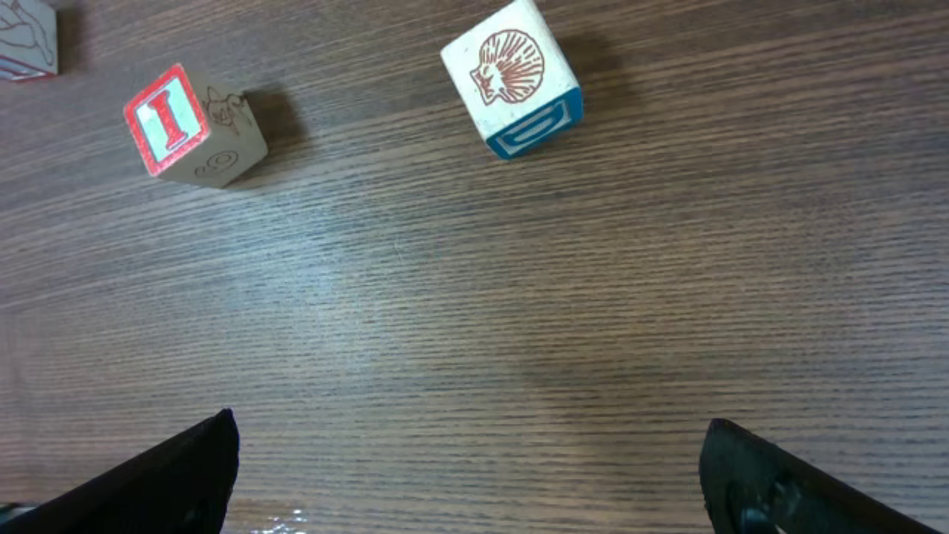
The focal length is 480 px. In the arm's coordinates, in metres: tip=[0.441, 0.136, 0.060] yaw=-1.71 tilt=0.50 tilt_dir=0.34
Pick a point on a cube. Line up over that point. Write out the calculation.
Cube: pixel (189, 117)
Spot straight below the gripper: (521, 370)
Offset right in the picture: about -0.110 m
Offset up in the picture: about 0.086 m
Picture right, in the arm's axes = (cos(yaw), sin(yaw)) = (cos(-1.71), sin(-1.71)) = (-0.139, -0.990)
Picture up, in the arm's axes = (-sin(yaw), cos(yaw)) = (0.990, -0.139)
Move = offset right * picture right + offset up * picture up = -0.110 * (-0.139, -0.990) + 0.086 * (0.990, -0.139) = (0.100, 0.097) m
New position = tip + move = (0.441, 0.136) + (0.100, 0.097) = (0.541, 0.233) m
Distance to move = sqrt(0.100^2 + 0.097^2) = 0.139 m
Lined up before the move (within 0.02 m)? 0.139 >= 0.02, so no
